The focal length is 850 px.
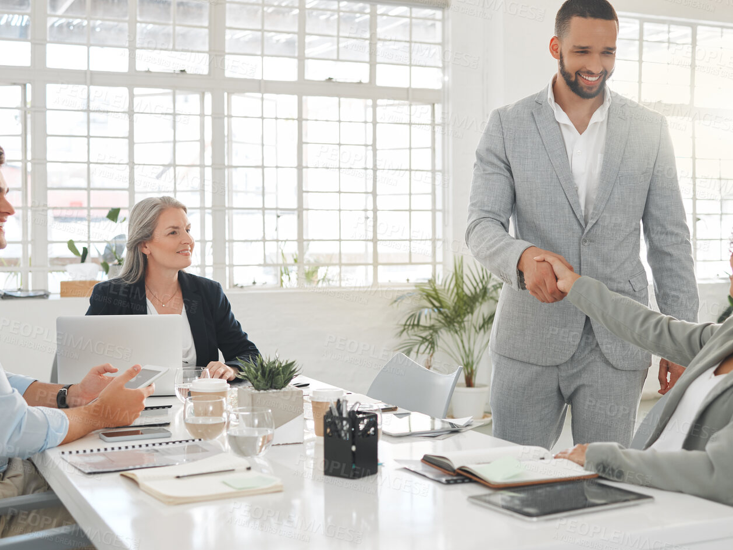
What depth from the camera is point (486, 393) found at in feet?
20.4

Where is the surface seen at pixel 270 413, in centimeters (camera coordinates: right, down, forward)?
(-20, 28, 174)

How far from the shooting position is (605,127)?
8.29 feet

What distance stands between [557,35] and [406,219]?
4.14m

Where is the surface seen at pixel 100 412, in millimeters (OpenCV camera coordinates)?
(-646, 336, 2090)

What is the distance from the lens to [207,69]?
240 inches

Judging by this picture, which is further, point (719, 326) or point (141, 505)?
point (719, 326)

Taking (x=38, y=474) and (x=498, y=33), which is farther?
(x=498, y=33)

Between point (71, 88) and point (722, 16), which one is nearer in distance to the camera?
point (71, 88)

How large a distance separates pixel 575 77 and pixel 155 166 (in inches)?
162

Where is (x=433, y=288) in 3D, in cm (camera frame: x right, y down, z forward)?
(49, 10, 616)

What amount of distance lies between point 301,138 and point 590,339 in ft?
14.0

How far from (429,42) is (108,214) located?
2786mm

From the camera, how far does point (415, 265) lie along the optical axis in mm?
6709

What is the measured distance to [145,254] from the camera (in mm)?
3628

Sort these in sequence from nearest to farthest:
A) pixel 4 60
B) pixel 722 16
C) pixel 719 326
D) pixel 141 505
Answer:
pixel 141 505
pixel 719 326
pixel 4 60
pixel 722 16

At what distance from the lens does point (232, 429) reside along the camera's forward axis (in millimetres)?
1759

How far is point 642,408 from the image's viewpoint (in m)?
6.92

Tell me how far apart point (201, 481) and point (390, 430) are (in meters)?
0.65

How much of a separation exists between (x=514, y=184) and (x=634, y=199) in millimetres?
350

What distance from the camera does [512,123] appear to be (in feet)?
8.34

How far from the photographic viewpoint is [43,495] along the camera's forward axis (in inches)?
80.7

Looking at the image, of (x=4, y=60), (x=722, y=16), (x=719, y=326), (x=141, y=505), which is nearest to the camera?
(x=141, y=505)
